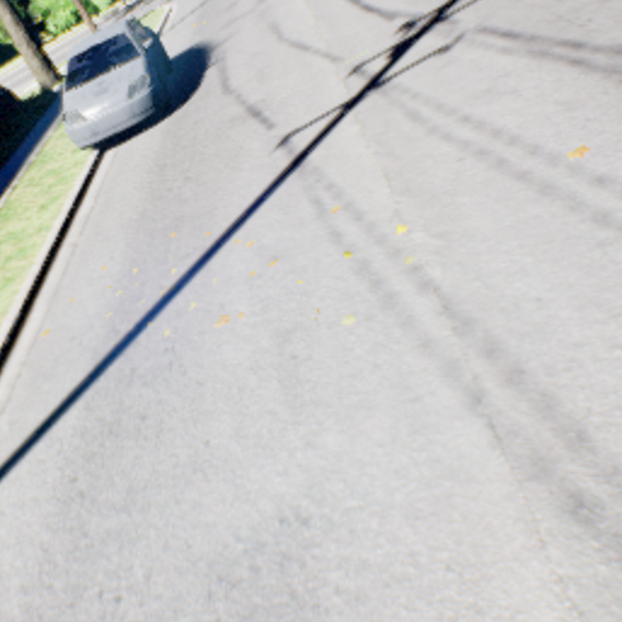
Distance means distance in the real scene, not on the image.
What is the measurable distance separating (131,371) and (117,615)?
243cm

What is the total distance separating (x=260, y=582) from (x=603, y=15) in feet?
21.5

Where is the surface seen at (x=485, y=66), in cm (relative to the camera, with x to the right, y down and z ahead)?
(180, -263, 841)

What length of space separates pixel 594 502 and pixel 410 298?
6.80ft

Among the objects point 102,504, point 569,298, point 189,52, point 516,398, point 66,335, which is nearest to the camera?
point 516,398

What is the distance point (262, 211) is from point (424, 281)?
8.88 ft

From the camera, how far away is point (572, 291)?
5073mm

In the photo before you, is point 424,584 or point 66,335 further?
point 66,335

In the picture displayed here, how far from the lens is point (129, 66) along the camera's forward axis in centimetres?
1330

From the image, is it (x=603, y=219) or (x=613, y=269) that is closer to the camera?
(x=613, y=269)

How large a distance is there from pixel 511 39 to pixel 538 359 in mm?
5144

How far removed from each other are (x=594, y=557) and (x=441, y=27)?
7957mm

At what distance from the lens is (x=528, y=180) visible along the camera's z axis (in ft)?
20.5

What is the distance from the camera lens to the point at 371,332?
5609mm

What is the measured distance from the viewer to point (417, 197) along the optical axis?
22.4 ft

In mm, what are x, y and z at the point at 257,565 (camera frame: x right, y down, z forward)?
(-329, 1303, 4434)

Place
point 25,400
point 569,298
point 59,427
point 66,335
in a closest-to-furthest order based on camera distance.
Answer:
point 569,298
point 59,427
point 25,400
point 66,335

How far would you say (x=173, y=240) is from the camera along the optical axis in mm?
8547

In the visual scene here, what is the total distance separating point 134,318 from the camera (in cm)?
744

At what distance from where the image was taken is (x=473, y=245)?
5.90m

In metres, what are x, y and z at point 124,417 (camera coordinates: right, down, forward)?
(-1.48, 0.81, 6.13)

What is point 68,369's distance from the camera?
7.22 m
